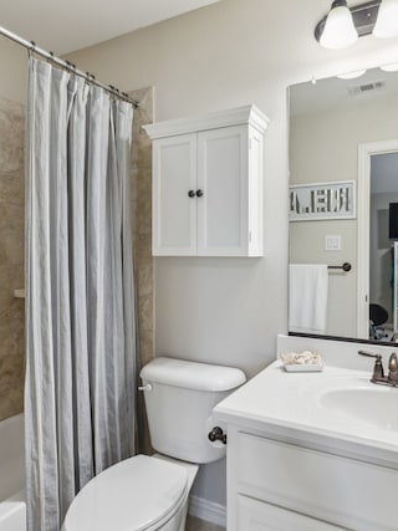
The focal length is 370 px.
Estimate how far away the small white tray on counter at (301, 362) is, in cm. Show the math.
Opposite edges: (280, 361), (322, 361)
Real span ≈ 15.7 cm
Span in the image = 322 − 280 = 42 px
Depth = focal length × real span / span in the image = 370 × 15.7 / 42 = 138.3 cm
